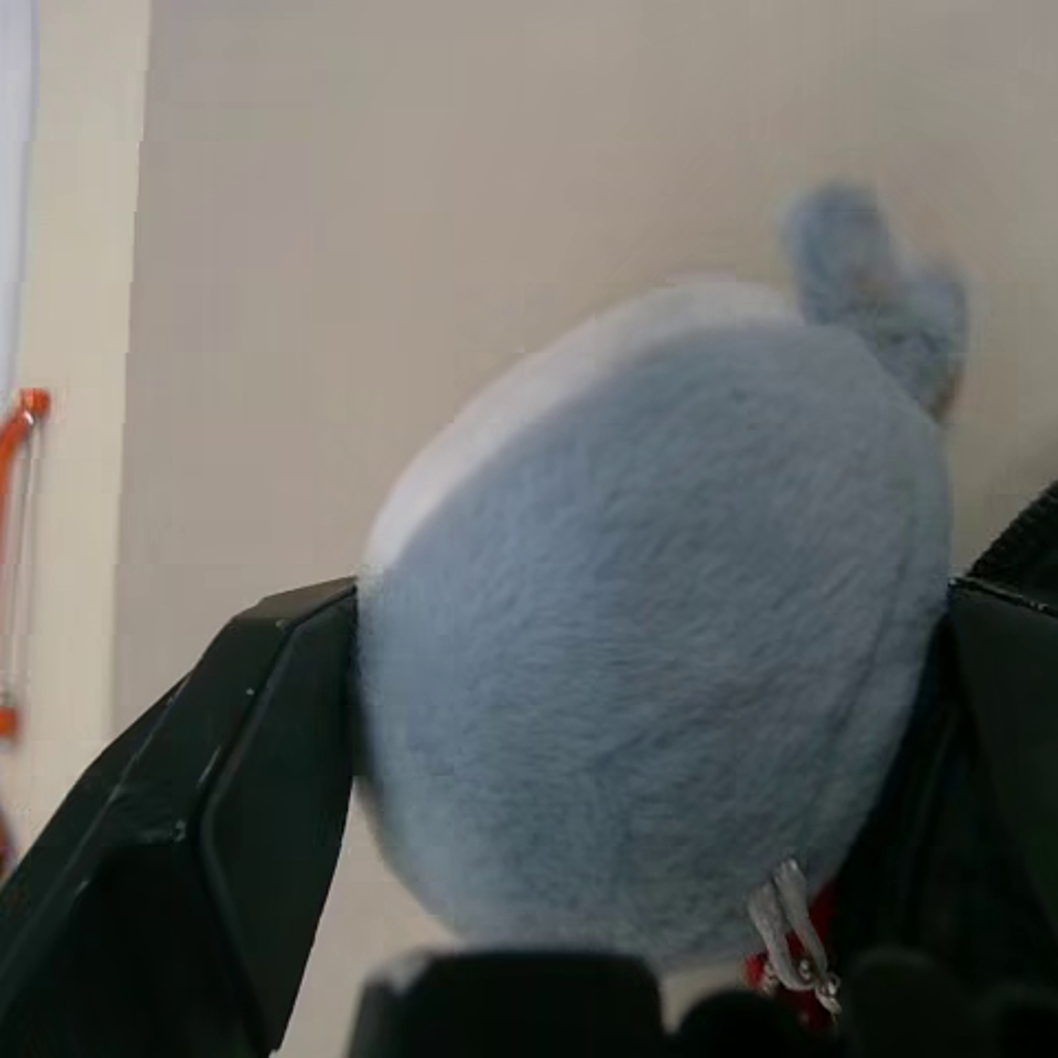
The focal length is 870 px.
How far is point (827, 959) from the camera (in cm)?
9.3
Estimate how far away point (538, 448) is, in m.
0.09
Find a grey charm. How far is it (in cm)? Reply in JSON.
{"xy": [662, 642], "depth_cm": 8.1}
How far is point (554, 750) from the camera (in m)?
0.08
